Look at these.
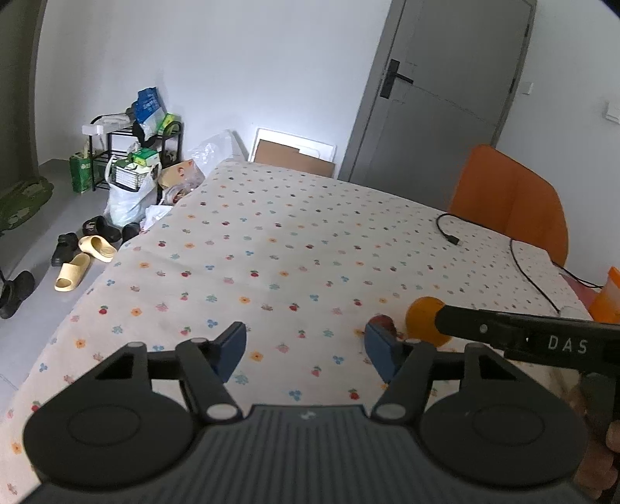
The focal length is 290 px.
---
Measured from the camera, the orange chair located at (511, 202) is 0.66 metres away.
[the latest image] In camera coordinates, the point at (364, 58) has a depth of 1.25 metres.
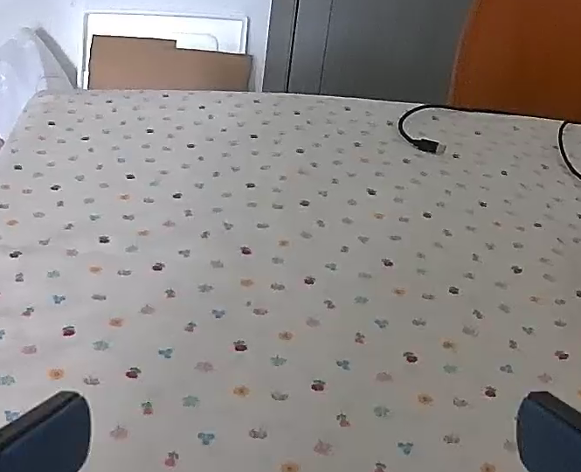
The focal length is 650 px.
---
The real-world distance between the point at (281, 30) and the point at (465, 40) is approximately 1.05 metres.
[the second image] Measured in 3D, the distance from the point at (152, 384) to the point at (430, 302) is 0.17 metres.
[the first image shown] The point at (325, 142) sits 1.55 metres from the camera.
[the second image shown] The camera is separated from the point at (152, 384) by 0.30 metres.
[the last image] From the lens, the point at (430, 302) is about 0.38 metres away.
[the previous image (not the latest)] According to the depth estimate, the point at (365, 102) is 1.38 metres from the camera.
